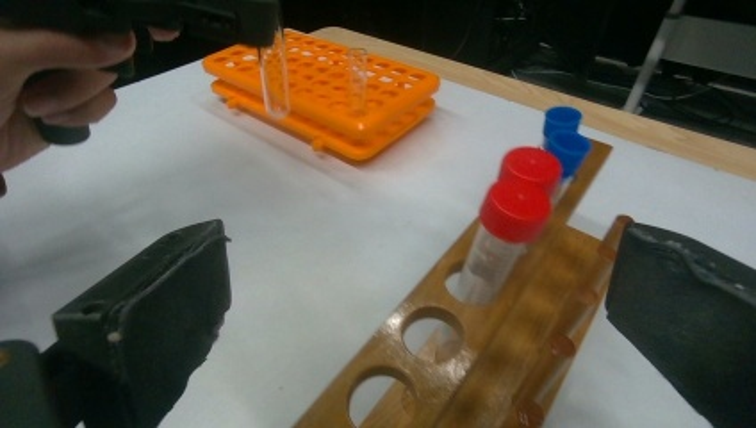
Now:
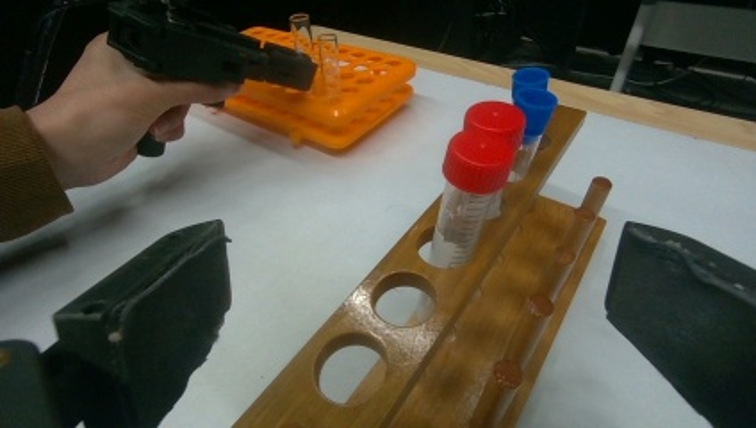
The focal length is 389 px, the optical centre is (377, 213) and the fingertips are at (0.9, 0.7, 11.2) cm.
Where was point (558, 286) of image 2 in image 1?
[577, 324]
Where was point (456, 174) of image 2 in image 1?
[493, 222]
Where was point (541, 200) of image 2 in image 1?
[562, 230]
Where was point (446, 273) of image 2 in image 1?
[474, 310]
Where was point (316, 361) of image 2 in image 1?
[348, 392]
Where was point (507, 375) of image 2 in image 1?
[528, 415]
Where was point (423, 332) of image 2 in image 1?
[450, 369]
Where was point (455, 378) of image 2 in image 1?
[471, 404]
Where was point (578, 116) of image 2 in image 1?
[605, 151]
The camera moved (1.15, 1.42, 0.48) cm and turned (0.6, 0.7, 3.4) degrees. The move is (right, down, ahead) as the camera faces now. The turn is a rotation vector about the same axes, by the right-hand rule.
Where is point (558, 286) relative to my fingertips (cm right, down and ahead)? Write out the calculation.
Match in image 1: (577, 324)
Lens distortion: small
Without the rotation = (577, 324) rotated by (-0.6, -0.7, -3.4) degrees = (578, 316)
Shift in y = 316 - 286 = 30 px
Pixels from centre = 316 - 213 = 103 px
Depth = (focal length * move down - pixels from centre * move ahead) / shift = (389 * 1.42 - 103 * 0.48) / 30 = (552.38 - 49.44) / 30 = 502.94 / 30 = 16.8 cm
Right of the camera = (x - centre x) * depth / focal length = (558 - 377) * 16.8 / 389 = 7.8 cm
Down from the camera = (y - centre y) * depth / focal length = (286 - 213) * 16.8 / 389 = 3.2 cm
From the fingertips = (right, down, depth) - fingertips = (7.8, 3.2, 16.8) - (0.9, 0.7, 11.2) = (6.9, 2.5, 5.6) cm
Between the fingers? no
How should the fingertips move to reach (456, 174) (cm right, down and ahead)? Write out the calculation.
Match in image 1: (493, 222)
Lens distortion: small
Without the rotation = (493, 222) rotated by (-0.6, -0.7, -3.4) degrees = (488, 219)
Shift in y = 219 - 174 = 45 px
Pixels from centre = 219 - 213 = 6 px
Depth = (focal length * move down - pixels from centre * move ahead) / shift = (389 * 1.42 - 6 * 0.48) / 45 = (552.38 - 2.88) / 45 = 549.5 / 45 = 12.2 cm
Right of the camera = (x - centre x) * depth / focal length = (456 - 377) * 12.2 / 389 = 2.5 cm
Down from the camera = (y - centre y) * depth / focal length = (174 - 213) * 12.2 / 389 = -1.2 cm
From the fingertips = (right, down, depth) - fingertips = (2.5, -1.2, 12.2) - (0.9, 0.7, 11.2) = (1.6, -1.9, 1.0) cm
Between the fingers? maybe
